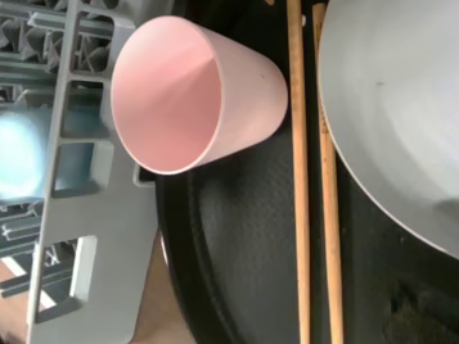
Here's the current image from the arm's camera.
For alignment with the pink cup, what lateral step should the arm take (cm)?
Answer:
right: 0.9
The pink cup — depth (cm)? Digits only.
Answer:
24.9
